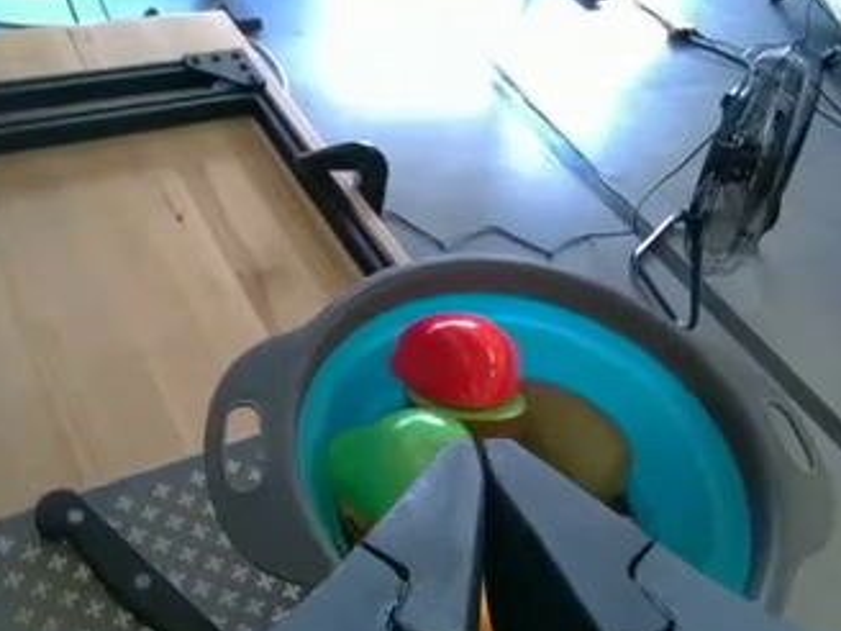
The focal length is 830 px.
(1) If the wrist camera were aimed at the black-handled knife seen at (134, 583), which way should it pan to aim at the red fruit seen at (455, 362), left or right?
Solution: right
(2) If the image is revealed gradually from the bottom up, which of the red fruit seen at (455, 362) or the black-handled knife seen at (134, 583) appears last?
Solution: the red fruit
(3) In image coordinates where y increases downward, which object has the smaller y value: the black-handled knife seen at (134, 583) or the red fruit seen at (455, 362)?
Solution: the red fruit
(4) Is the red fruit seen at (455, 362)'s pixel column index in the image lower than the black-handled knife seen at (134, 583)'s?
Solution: no
